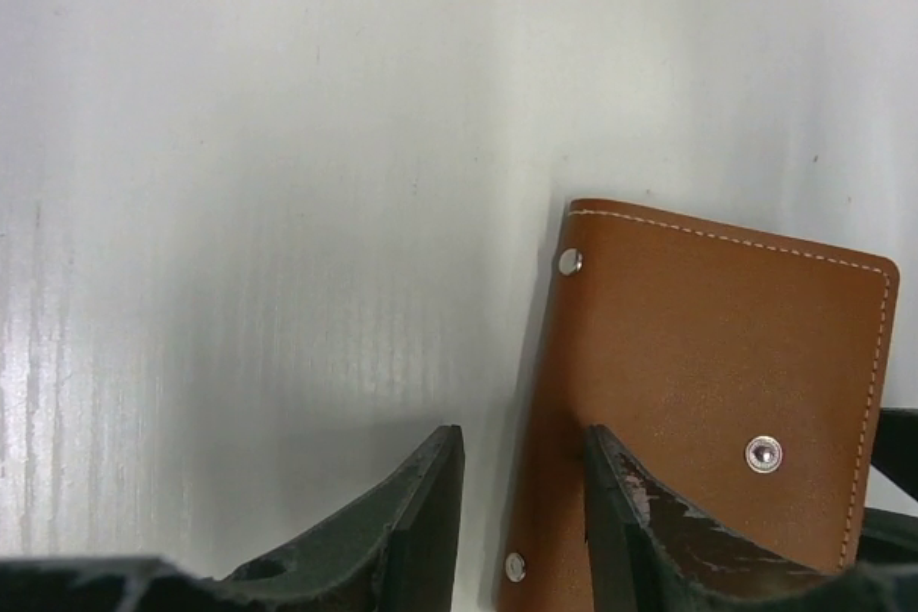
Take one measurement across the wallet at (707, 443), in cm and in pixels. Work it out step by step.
Real span ≈ 8.4 cm
Edge pixels: (529, 414), (866, 470)
Apparent span = √((866 - 529)² + (470 - 414)²) = 342 px
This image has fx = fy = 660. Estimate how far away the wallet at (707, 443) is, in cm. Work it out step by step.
Distance from the camera = focal length × real span / apparent span = 660 × 8.4 / 342 = 16.2 cm
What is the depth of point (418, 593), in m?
0.088
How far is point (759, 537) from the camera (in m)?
0.159
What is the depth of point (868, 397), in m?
0.160
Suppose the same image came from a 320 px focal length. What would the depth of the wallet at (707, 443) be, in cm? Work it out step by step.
Distance from the camera = focal length × real span / apparent span = 320 × 8.4 / 342 = 7.9 cm
